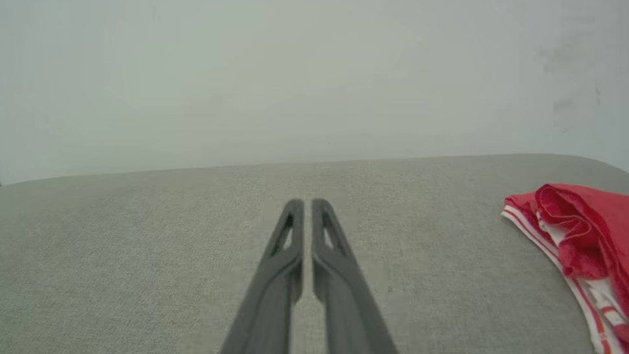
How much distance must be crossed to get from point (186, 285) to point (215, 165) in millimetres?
492

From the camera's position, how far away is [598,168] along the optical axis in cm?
40.8

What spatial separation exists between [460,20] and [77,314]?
0.652 metres

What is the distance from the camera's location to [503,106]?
1.947 feet

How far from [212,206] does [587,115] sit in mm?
674

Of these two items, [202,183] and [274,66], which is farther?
[274,66]

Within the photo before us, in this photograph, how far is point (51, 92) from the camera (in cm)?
69.9

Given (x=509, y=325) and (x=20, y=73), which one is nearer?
(x=509, y=325)

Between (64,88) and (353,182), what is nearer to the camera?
(353,182)

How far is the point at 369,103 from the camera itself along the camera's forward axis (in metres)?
0.621

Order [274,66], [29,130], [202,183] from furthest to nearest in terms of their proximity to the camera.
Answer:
[29,130] → [274,66] → [202,183]

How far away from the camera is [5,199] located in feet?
1.625

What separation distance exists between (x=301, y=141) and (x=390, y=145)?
185mm

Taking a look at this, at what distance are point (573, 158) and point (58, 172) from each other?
3.672 feet

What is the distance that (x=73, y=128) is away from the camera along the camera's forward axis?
737 millimetres

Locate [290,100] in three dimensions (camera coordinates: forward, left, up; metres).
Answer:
(0.636, 0.048, 0.154)

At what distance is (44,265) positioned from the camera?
1.000 feet

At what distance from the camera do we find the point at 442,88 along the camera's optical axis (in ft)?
1.944

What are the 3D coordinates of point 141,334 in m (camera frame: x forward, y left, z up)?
(0.225, 0.130, -0.118)

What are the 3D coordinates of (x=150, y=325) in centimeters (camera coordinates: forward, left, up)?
(23.1, 12.7, -11.5)

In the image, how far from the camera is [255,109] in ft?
2.145

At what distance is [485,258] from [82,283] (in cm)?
36.1

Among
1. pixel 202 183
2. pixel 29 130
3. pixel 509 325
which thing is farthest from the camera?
pixel 29 130
